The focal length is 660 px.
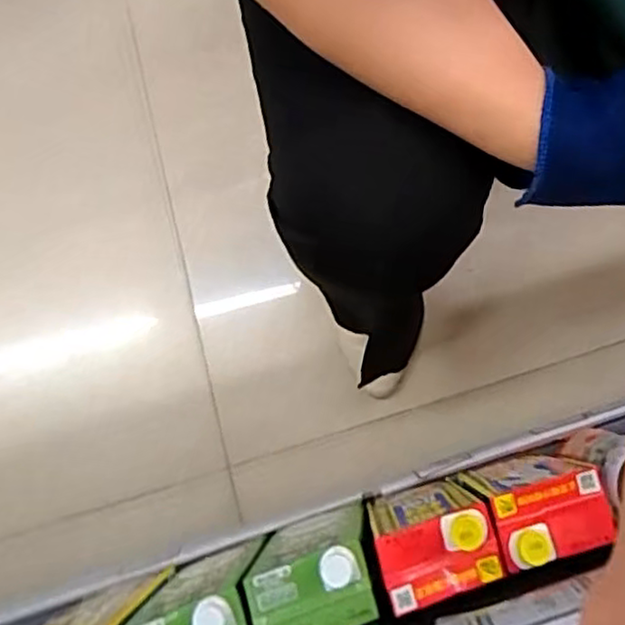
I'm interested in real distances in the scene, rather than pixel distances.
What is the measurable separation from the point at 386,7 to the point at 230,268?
0.632 m

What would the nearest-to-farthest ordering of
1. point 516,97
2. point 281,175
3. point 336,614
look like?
1. point 516,97
2. point 281,175
3. point 336,614

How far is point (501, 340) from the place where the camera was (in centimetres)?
89.1

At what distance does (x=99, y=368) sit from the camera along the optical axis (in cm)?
95.3

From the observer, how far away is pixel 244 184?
3.063ft

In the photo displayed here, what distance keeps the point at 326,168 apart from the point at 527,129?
130 millimetres

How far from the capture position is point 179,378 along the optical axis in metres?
0.924

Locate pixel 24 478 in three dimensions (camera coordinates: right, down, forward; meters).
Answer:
(-0.355, 0.196, 0.931)

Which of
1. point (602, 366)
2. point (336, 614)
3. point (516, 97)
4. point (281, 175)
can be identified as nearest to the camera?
point (516, 97)

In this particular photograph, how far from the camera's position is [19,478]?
933mm

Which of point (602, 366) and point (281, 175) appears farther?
point (602, 366)

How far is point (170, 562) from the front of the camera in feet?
2.432

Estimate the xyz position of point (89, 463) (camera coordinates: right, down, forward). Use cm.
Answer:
(-27.2, 17.8, 91.4)

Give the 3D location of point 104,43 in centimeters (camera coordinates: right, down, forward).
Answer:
(-31.3, -41.5, 99.8)

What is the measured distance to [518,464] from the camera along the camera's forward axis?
2.125ft

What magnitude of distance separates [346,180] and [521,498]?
1.021 ft

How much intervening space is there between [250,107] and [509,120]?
67.6 cm

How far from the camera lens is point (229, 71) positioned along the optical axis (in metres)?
0.934

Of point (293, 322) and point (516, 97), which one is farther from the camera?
point (293, 322)

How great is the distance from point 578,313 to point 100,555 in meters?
0.647

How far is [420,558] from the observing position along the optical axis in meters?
0.542

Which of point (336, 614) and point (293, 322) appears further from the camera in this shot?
point (293, 322)

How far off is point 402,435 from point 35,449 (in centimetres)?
47.9
